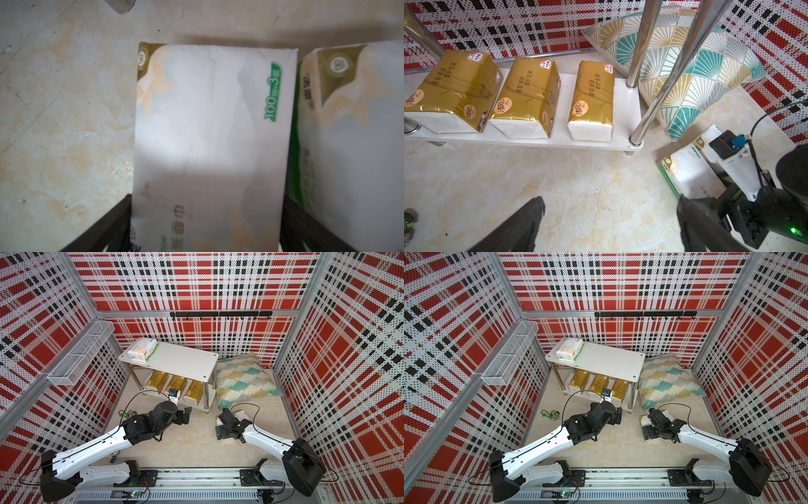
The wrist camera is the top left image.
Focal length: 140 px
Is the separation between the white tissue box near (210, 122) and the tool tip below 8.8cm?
Yes
